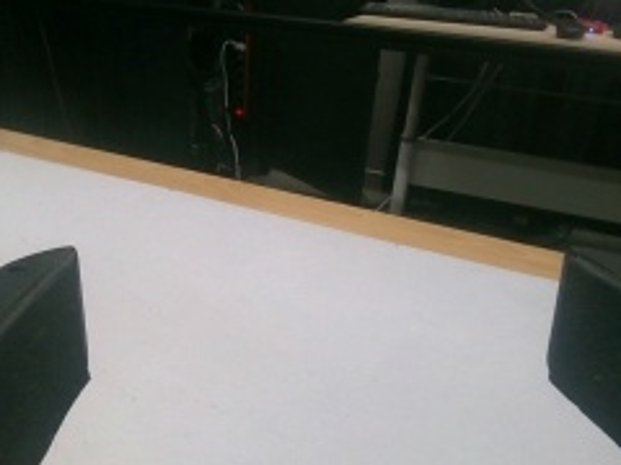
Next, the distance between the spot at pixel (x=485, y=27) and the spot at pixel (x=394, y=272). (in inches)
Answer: I get 48.8in.
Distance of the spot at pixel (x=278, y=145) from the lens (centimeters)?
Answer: Somewhere near 233.2cm.
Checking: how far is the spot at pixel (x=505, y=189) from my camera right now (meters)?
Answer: The camera is 1.857m from the spot at pixel (x=505, y=189).
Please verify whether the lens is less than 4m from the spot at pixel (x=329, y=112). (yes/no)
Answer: Yes.
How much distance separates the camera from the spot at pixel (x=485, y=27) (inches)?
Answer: 56.9in.
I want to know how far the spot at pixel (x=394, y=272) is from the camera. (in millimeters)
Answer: Depth: 393mm.
